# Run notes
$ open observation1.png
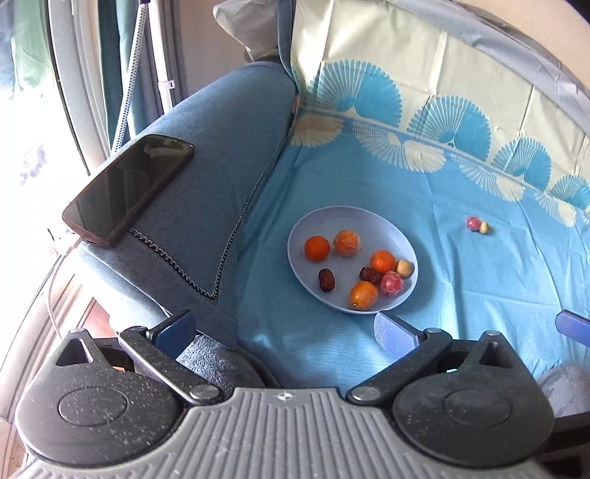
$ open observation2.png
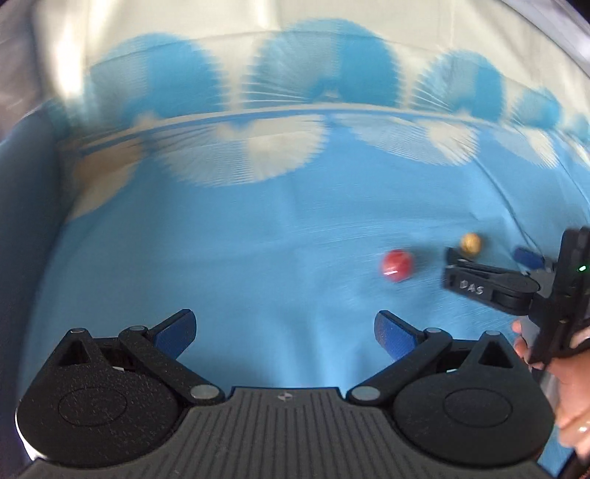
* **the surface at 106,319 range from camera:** 0.226 m
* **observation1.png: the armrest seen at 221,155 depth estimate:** 0.336 m
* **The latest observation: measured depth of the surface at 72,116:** 0.313 m
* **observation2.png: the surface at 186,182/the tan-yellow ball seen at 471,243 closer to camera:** the tan-yellow ball seen at 471,243
